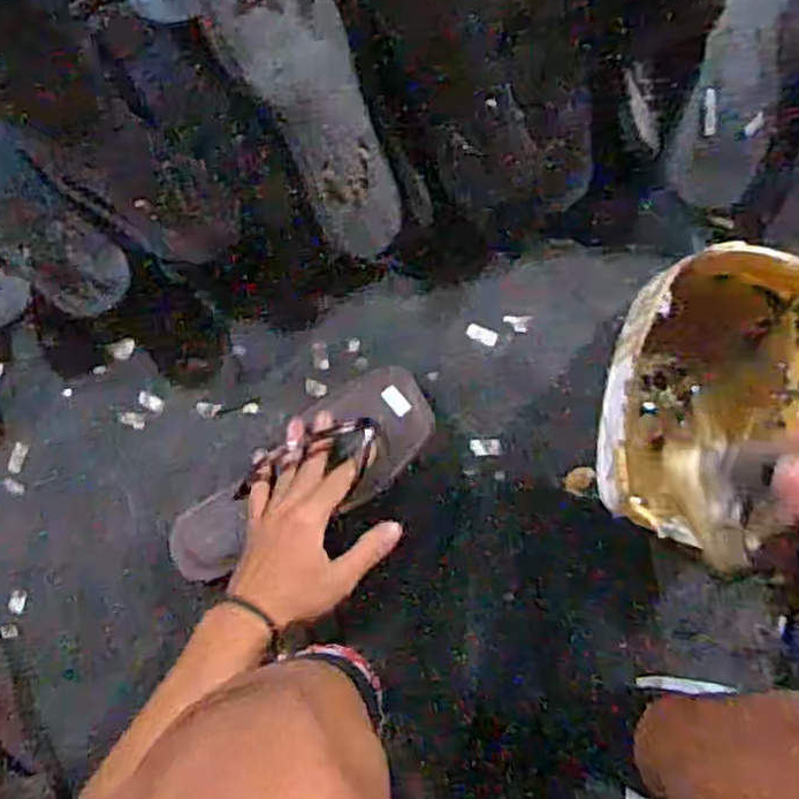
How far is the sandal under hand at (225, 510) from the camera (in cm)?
61.4
